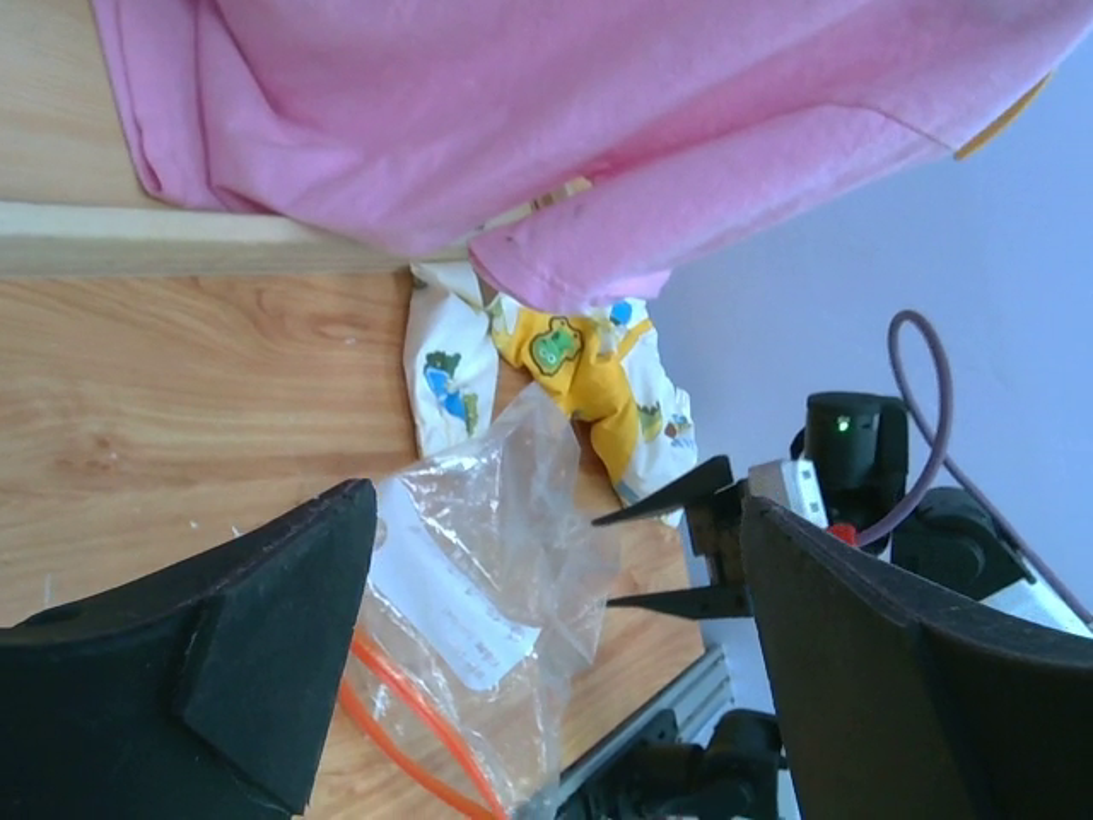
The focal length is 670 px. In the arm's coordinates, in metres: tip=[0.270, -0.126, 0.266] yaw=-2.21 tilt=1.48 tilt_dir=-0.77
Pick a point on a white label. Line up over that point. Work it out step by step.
White label: at (484, 644)
Where the gripper would land: (47, 625)
Gap right in the image ~ 0.192 m
Gap up in the image ~ 0.022 m, ignoring height (the point only appears below the landing spot because of the viewpoint)
Image right, in the arm's axes = (cos(yaw), sin(yaw)) = (cos(-2.21), sin(-2.21)) = (-0.597, -0.803)
Image up, in the arm's axes = (-sin(yaw), cos(yaw)) = (0.803, -0.597)
Move = gap right * image right + gap up * image up = 0.192 * (-0.597, -0.803) + 0.022 * (0.803, -0.597) = (-0.097, -0.167) m
Target = tip + move = (0.270, -0.126) + (-0.097, -0.167) = (0.173, -0.293) m
Length of the move = sqrt((-0.097)**2 + (-0.167)**2) = 0.193 m
Lined up already (within 0.02 m)? 0.193 >= 0.02, so no
